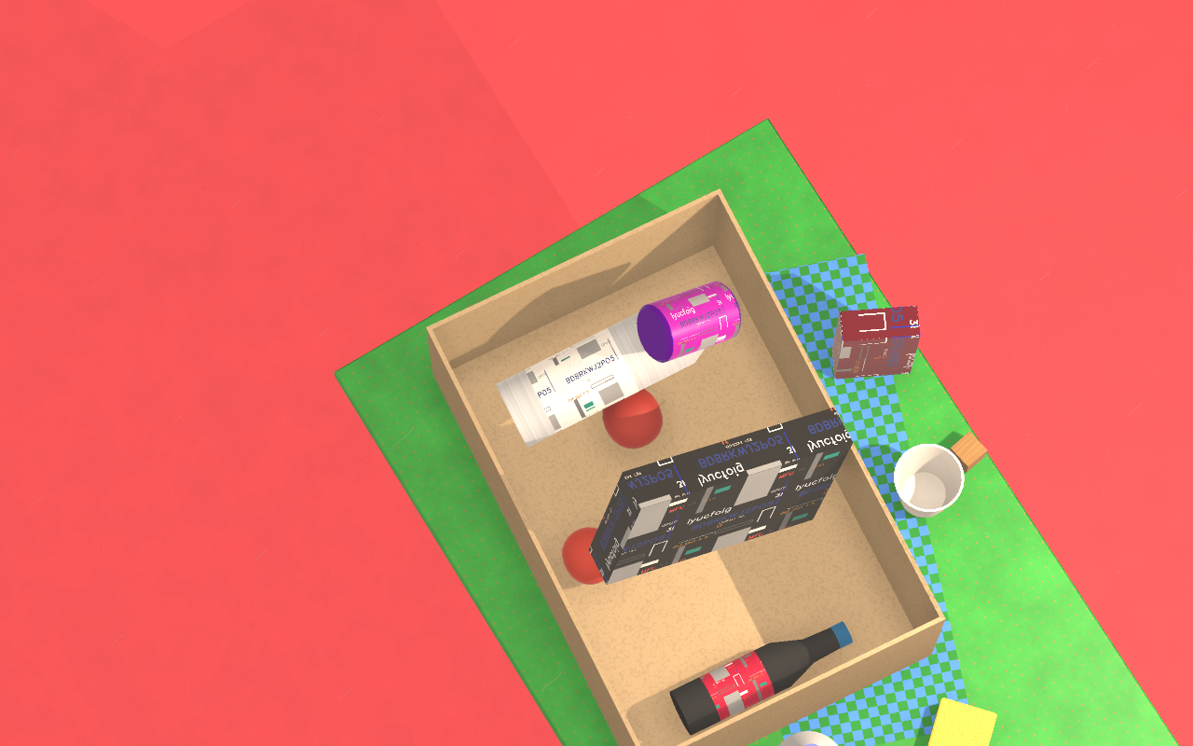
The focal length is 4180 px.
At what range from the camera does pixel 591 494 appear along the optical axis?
525.6cm

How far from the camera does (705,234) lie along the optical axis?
17.304ft

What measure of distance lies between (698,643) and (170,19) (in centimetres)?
145.3

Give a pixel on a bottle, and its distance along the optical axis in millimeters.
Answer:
[752, 678], 5134 millimeters

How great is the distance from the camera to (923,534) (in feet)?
17.209

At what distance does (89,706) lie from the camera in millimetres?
5847

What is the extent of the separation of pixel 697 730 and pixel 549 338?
0.543 m

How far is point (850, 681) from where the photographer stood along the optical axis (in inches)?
200.46

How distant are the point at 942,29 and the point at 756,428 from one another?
1.051 metres

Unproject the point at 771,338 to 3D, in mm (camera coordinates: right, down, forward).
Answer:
(219, -44, 5238)

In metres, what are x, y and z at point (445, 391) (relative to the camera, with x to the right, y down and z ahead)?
(-0.188, 0.023, 5.228)

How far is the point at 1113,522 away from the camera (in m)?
5.915

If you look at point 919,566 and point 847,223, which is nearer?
point 919,566

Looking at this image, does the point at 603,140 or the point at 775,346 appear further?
the point at 603,140

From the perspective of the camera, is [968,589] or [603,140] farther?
[603,140]

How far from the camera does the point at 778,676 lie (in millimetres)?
5140

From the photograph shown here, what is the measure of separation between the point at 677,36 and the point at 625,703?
4.224ft

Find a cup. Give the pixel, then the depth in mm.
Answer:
(928,479), 5260 mm

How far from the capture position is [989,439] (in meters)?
5.946
